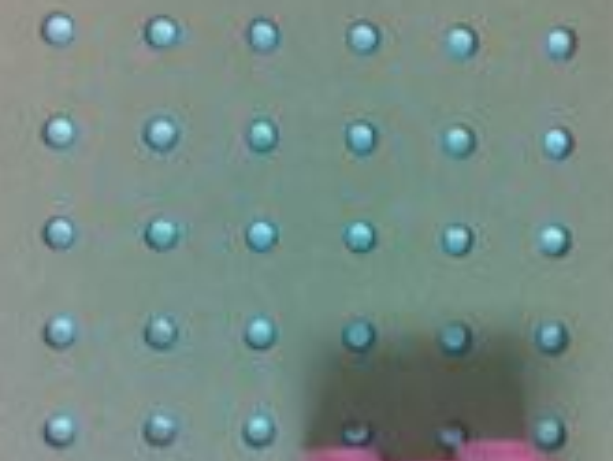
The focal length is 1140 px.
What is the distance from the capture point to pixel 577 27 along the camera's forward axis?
292 millimetres

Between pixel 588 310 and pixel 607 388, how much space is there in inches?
0.83

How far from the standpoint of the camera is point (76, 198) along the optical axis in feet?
0.95

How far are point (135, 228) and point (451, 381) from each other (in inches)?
3.54

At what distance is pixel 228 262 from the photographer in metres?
0.29

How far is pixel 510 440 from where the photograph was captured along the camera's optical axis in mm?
293

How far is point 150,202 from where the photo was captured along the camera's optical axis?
0.952 feet

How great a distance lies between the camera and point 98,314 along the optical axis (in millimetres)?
291

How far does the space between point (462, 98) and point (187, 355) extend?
0.315 ft

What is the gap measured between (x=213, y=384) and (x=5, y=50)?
3.87 inches

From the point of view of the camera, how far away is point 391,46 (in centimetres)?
29.1

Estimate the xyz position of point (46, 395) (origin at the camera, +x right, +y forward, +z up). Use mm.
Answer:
(-66, 291, -42)

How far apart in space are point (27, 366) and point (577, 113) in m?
0.15

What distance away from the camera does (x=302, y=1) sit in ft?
0.95

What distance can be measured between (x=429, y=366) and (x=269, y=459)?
4.8 cm

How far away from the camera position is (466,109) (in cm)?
29.2

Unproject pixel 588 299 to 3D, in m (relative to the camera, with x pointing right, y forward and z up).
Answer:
(0.073, 0.293, -0.018)

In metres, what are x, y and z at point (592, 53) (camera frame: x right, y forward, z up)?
(0.073, 0.292, 0.045)
